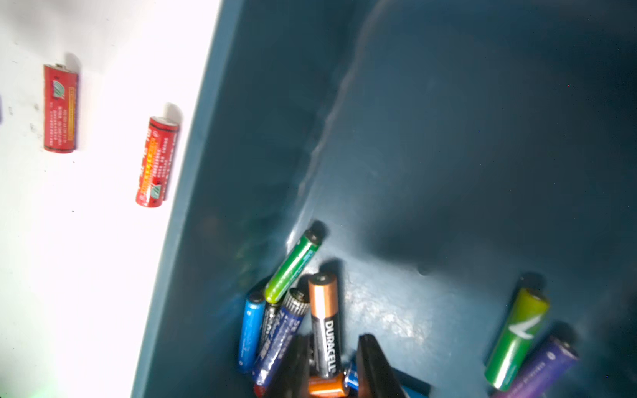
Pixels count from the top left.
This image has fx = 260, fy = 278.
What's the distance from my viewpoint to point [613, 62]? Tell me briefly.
The camera's distance to point [613, 62] comes out to 8.7 cm.
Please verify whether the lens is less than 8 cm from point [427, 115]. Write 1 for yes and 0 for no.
0
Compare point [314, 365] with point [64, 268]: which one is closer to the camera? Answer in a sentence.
Looking at point [314, 365] and point [64, 268], the camera sits closer to point [314, 365].
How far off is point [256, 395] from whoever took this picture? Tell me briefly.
Measured from the camera, point [256, 395] is 14.1 cm away.
